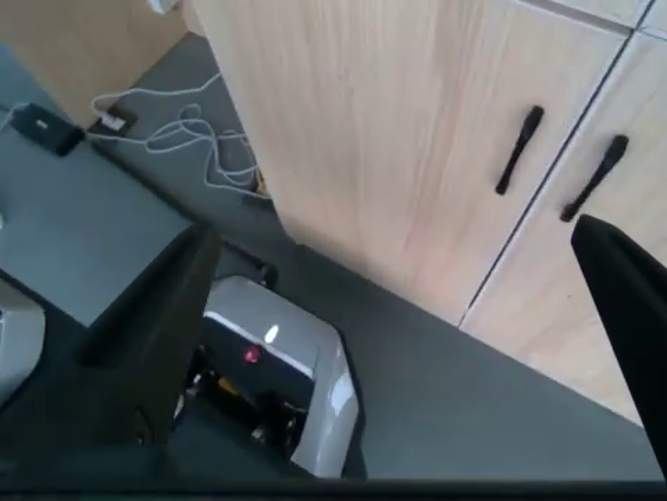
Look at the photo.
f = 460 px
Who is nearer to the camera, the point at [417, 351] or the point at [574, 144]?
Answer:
the point at [574, 144]
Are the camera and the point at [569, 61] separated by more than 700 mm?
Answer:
no
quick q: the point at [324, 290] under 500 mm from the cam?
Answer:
no
